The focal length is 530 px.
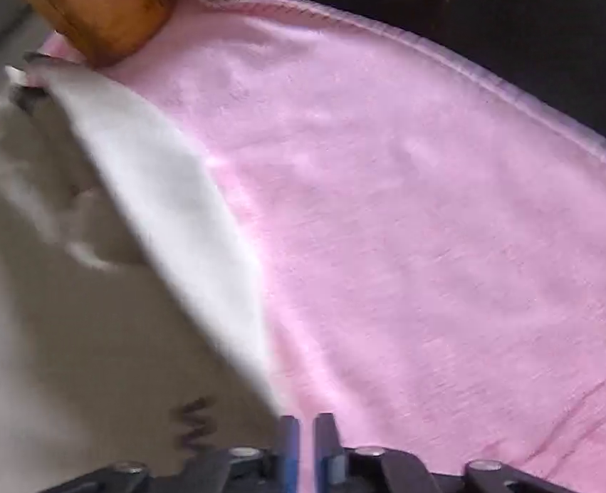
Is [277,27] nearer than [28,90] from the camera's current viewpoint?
Yes

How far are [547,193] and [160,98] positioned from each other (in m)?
0.23

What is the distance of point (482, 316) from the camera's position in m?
0.17

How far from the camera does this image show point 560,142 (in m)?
0.19

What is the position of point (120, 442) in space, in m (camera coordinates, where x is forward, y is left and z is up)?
(0.196, 0.074, -0.078)

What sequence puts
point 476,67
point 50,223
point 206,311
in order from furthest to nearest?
point 50,223 > point 476,67 > point 206,311

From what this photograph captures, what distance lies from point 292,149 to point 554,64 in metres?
0.13

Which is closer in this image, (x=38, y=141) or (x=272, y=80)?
(x=272, y=80)

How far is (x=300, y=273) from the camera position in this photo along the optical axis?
0.20 meters

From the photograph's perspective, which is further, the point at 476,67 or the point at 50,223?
the point at 50,223

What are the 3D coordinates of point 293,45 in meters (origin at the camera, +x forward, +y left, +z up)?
(0.282, 0.006, 0.113)

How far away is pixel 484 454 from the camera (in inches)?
5.70

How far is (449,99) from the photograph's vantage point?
21.9 centimetres

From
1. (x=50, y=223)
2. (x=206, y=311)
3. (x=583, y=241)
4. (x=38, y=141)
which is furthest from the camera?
(x=38, y=141)

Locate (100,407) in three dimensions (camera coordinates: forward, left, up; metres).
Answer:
(0.209, 0.087, -0.068)

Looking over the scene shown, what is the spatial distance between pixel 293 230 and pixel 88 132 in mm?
130

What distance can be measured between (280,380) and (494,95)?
0.15 metres

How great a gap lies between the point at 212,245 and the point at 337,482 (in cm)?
13.5

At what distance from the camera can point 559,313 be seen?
0.16m

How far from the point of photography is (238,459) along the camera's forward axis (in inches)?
3.73

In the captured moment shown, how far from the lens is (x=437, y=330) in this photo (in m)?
0.17

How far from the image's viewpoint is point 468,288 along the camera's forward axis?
174mm

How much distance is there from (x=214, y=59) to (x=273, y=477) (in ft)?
0.89
